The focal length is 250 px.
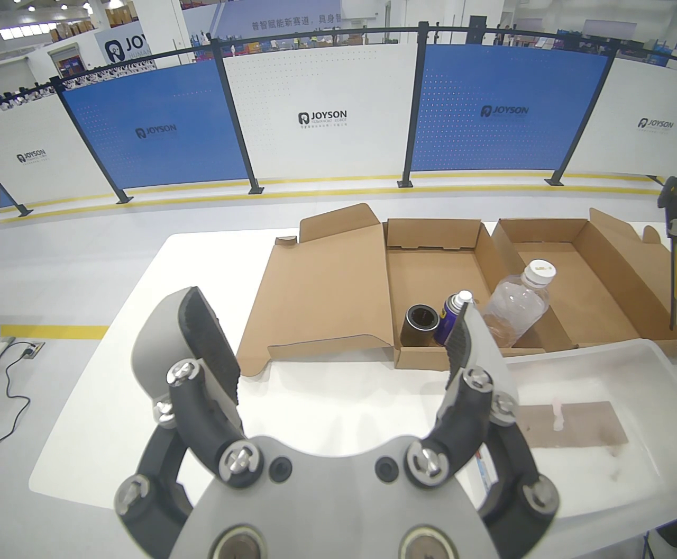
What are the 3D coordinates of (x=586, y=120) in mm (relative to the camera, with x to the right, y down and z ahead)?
(2158, -1461, 1943)

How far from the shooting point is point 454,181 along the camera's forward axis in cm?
238.9

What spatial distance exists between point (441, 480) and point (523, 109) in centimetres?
288.3

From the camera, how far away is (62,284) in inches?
69.92

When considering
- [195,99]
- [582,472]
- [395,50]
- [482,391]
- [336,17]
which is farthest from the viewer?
[336,17]

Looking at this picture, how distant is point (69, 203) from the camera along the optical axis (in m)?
2.696

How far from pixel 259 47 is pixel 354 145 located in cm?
101.0

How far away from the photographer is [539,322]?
0.425m

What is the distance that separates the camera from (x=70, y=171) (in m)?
2.458

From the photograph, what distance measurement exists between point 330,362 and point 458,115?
2.483m

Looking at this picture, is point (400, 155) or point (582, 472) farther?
point (400, 155)

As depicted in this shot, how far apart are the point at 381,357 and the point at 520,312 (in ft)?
0.692

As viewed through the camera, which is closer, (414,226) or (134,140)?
(414,226)

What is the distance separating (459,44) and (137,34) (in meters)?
3.141

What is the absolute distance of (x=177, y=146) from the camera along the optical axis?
2267mm

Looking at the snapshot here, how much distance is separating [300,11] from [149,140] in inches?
71.69

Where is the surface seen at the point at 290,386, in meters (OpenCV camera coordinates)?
(-0.071, 0.152, 0.404)

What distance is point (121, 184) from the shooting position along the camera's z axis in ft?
8.448

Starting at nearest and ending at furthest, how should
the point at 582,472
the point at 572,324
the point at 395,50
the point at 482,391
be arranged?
the point at 482,391 → the point at 582,472 → the point at 572,324 → the point at 395,50

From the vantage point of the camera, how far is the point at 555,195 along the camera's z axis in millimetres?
2175

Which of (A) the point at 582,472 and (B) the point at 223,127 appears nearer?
(A) the point at 582,472

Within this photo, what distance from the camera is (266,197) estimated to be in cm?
242.6

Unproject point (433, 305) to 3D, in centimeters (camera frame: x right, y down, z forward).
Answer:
(19.2, 2.8, 48.8)
